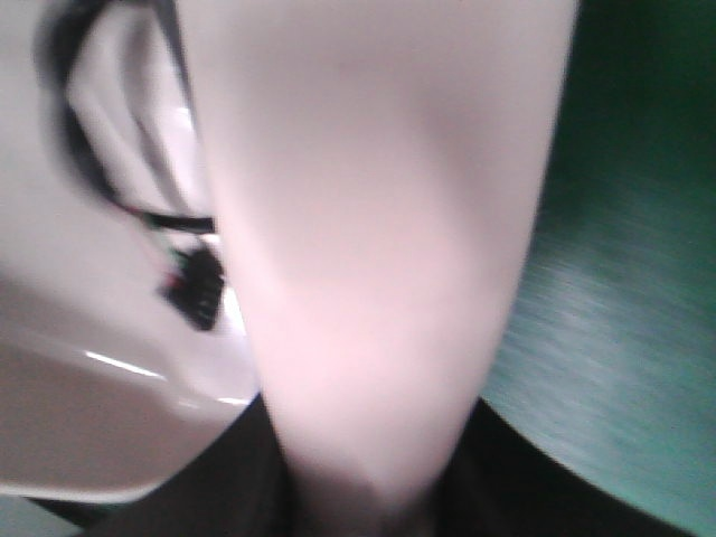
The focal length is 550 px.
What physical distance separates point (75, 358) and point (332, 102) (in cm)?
19.8

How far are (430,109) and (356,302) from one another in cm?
2.6

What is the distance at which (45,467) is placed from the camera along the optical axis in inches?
7.04

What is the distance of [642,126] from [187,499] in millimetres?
128

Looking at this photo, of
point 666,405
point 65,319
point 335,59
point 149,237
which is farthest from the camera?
point 65,319

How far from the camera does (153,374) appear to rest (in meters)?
0.216

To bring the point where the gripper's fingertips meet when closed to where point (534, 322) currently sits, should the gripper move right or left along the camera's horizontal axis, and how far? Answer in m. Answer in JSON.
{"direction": "right", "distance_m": 0.050}

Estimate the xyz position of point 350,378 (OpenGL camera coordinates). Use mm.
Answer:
(-2, -17, -74)

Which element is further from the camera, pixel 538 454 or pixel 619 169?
pixel 619 169

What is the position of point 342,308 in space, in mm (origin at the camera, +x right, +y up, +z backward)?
(-3, -8, -72)

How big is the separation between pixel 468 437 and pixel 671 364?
10.2cm

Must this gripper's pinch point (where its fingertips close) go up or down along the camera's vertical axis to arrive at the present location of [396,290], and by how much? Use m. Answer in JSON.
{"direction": "up", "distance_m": 0.025}

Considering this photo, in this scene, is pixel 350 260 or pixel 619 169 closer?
pixel 350 260

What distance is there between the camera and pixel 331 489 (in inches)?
3.21

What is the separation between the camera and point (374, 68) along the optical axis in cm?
6.2

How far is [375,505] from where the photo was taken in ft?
0.266

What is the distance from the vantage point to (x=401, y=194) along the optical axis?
0.067 m

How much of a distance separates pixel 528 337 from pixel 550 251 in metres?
0.028

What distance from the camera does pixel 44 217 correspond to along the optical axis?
0.616 feet

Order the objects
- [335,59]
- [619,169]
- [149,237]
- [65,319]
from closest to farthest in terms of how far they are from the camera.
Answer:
[335,59] < [619,169] < [149,237] < [65,319]

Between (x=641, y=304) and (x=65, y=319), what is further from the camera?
(x=65, y=319)

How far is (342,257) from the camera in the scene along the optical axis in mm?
70

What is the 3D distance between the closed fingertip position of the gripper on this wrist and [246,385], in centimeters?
9.4

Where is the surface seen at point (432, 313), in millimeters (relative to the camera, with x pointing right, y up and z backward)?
(9, -8, -73)

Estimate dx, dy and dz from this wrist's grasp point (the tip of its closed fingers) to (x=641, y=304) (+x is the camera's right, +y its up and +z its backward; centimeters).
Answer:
(7.5, 1.5, -3.0)

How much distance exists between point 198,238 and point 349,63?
13.3 cm

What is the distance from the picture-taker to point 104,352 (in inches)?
8.53
